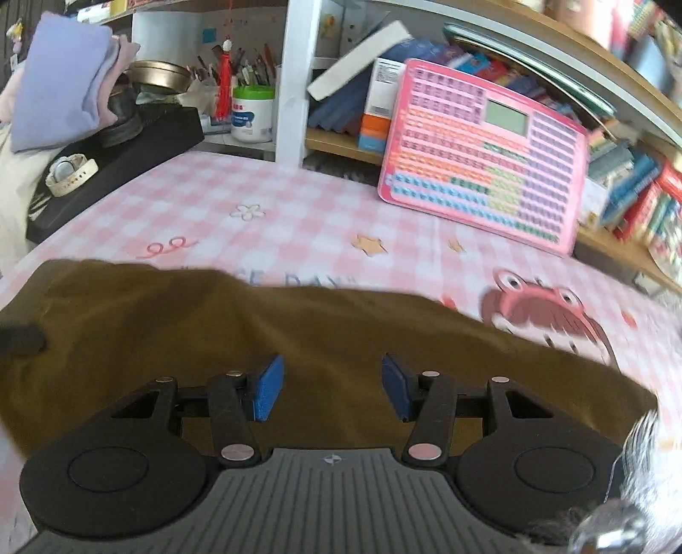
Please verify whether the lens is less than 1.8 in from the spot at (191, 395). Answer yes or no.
no
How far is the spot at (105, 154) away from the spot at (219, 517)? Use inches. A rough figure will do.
19 in
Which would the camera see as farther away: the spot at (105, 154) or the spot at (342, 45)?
the spot at (342, 45)
